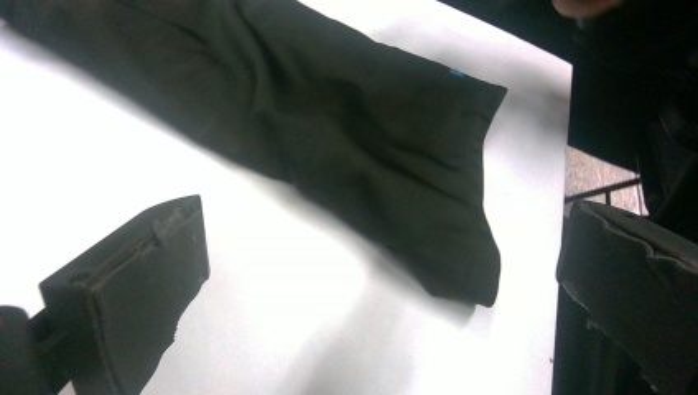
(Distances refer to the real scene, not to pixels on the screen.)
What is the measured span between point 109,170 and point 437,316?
186 mm

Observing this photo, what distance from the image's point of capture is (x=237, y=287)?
16.5 centimetres

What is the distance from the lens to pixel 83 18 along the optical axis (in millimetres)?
230

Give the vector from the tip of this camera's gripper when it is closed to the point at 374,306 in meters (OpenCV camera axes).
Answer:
(0.003, 0.052, 0.065)

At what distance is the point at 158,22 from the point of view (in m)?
0.260

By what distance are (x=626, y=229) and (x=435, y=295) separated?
127mm

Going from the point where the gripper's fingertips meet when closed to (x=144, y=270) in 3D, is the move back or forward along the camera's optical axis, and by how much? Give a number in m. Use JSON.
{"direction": "back", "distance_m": 0.044}

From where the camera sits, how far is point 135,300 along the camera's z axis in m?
0.066

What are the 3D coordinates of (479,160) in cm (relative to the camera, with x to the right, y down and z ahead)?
(9.8, -2.8, 26.7)

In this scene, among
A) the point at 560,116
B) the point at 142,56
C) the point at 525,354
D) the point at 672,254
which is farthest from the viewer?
the point at 560,116

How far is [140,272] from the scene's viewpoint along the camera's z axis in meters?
0.067

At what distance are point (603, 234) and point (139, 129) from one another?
226 mm

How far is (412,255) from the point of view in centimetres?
18.8

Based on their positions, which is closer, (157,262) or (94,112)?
(157,262)

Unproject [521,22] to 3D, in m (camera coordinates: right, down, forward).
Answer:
(0.225, -0.231, 0.465)

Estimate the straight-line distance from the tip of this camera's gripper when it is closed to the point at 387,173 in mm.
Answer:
105

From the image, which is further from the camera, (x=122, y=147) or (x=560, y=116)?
(x=560, y=116)

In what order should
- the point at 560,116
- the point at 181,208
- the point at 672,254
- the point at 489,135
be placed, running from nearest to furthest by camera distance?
1. the point at 672,254
2. the point at 181,208
3. the point at 489,135
4. the point at 560,116

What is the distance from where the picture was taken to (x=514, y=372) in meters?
0.173

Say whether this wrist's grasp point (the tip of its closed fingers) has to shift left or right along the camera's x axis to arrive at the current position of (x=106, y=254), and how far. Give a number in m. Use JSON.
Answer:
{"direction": "left", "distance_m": 0.053}

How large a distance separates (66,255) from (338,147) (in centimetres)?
14.8

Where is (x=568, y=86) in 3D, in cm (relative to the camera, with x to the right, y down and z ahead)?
(24.7, -12.6, 39.9)

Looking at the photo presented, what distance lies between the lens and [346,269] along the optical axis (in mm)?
186

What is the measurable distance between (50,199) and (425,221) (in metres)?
0.186

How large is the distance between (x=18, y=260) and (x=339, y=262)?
13.9 centimetres

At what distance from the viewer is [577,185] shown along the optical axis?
1.228 metres
